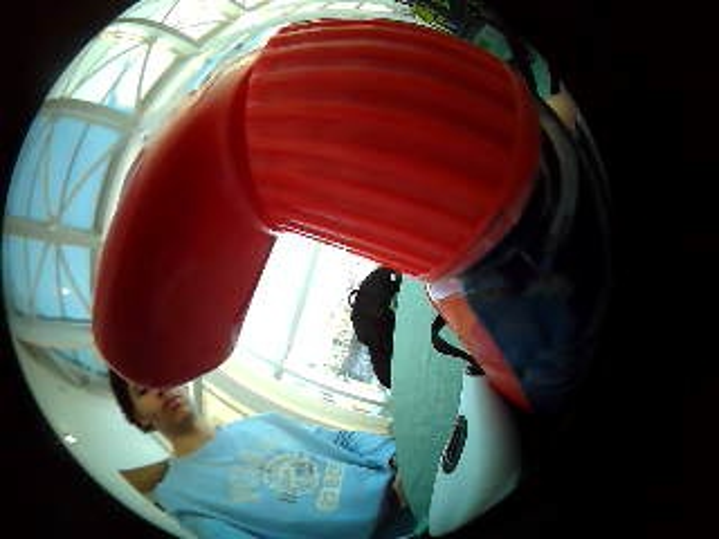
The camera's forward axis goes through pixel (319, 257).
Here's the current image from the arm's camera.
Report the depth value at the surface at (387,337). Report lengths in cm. 70.4cm, roughly.
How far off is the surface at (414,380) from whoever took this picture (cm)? Its depth is about 25.5cm.
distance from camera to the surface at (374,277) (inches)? The surface at (374,277) sits about 34.6in away.
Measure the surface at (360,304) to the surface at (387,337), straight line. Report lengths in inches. It comes to 8.1in.
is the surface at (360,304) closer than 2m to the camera Yes.
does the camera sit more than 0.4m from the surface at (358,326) Yes.
